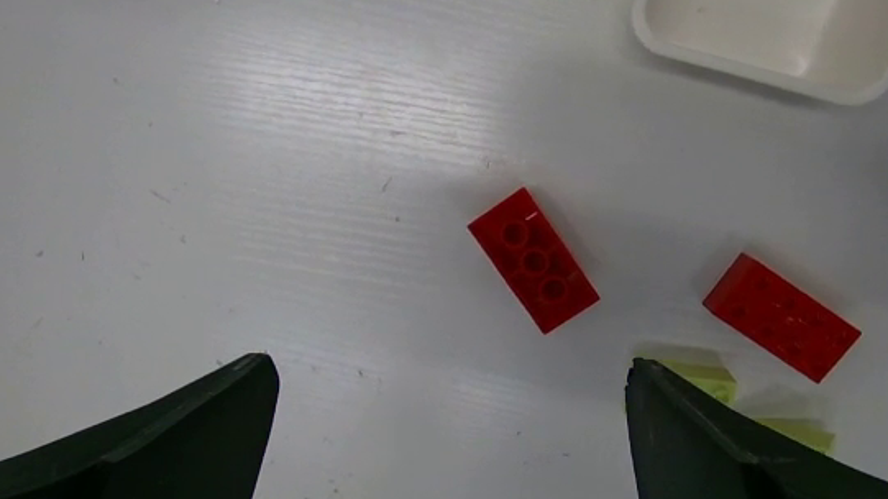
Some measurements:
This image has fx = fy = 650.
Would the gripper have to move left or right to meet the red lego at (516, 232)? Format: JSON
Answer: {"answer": "right"}
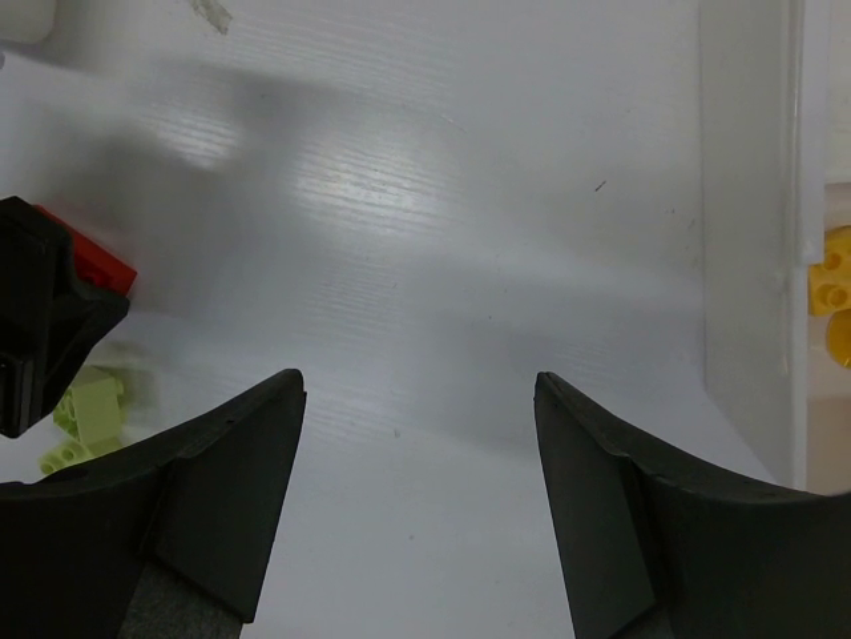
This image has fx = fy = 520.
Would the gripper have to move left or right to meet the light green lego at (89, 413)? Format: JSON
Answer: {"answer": "left"}
